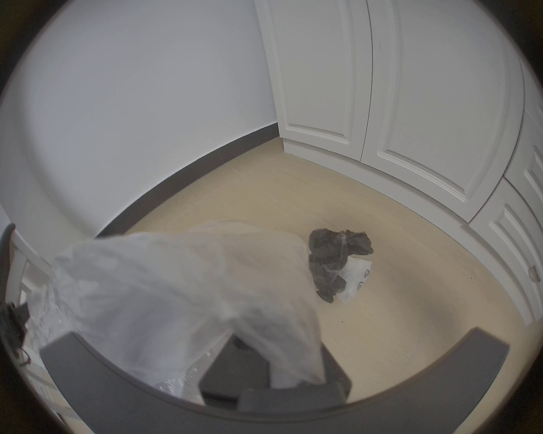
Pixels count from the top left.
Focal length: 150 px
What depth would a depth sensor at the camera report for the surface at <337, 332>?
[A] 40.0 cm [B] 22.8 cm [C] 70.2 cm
B
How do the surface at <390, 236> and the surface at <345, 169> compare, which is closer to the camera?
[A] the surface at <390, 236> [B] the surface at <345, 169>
A
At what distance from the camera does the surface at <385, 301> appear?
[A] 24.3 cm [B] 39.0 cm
A
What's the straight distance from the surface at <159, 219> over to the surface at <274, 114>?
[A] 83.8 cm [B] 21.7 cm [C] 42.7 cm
A
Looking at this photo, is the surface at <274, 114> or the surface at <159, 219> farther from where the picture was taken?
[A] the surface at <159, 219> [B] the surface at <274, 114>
B
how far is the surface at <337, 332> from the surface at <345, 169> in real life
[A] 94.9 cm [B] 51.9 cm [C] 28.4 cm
B
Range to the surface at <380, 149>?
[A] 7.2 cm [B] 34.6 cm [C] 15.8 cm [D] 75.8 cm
B
